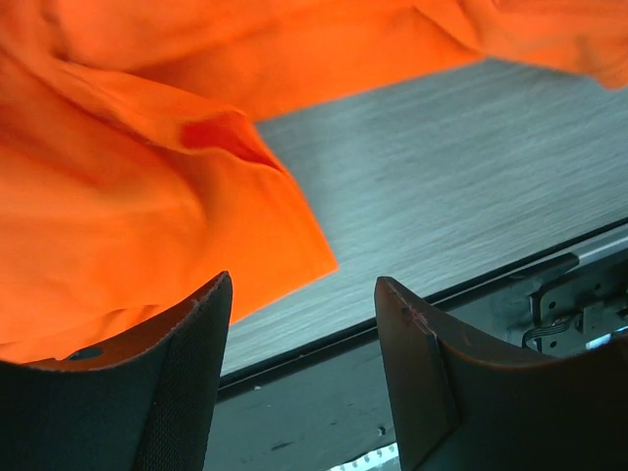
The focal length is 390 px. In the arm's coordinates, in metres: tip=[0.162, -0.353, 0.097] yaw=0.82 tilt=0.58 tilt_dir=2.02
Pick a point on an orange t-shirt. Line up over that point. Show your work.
Orange t-shirt: at (142, 186)
Spot straight below the gripper: (276, 225)
Gap right in the image: about -0.066 m
Gap up in the image: about 0.028 m
Image right, in the arm's axes = (cos(yaw), sin(yaw)) = (cos(0.82), sin(0.82)) = (0.682, 0.731)
Image up, in the arm's axes = (-sin(yaw), cos(yaw)) = (-0.731, 0.682)
Move = gap right * image right + gap up * image up = -0.066 * (0.682, 0.731) + 0.028 * (-0.731, 0.682) = (-0.065, -0.029) m
Target = tip + move = (0.162, -0.353) + (-0.065, -0.029) = (0.097, -0.382) m
Distance to move = sqrt((-0.065)^2 + (-0.029)^2) = 0.071 m
Already lined up (within 0.02 m)? 0.071 >= 0.02, so no
